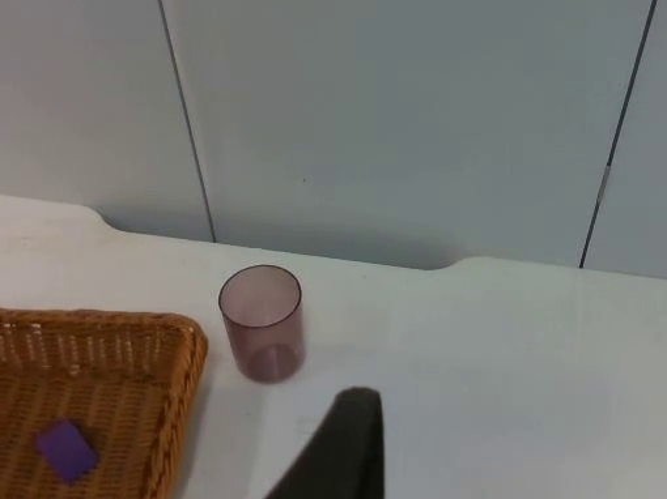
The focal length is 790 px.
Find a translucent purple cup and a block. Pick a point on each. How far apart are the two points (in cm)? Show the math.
Translucent purple cup: pixel (262, 325), depth: about 63.9 cm
Block: pixel (66, 451), depth: about 63.3 cm
Difference in the image plane: about 18.1 cm
Depth difference = 63.9 - 63.3 = 0.6 cm
Distance = sqrt(difference in the image plane^2 + depth difference^2) = sqrt(18.1^2 + 0.6^2) = 18.1 cm
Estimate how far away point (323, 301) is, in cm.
79.5
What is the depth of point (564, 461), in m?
0.68
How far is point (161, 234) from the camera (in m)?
0.90
